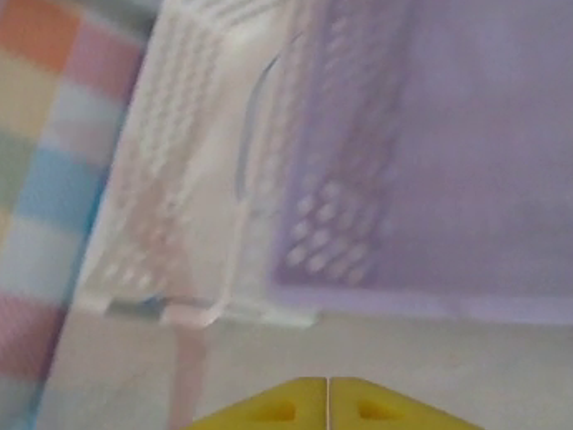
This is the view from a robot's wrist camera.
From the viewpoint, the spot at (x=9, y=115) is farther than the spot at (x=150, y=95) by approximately 19 cm.
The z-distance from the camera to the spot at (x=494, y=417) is 32 cm.
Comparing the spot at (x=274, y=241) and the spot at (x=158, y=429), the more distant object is the spot at (x=158, y=429).
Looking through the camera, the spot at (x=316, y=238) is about 37 cm away.
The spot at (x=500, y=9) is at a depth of 39 cm.
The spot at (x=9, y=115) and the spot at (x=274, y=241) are 53 cm apart.
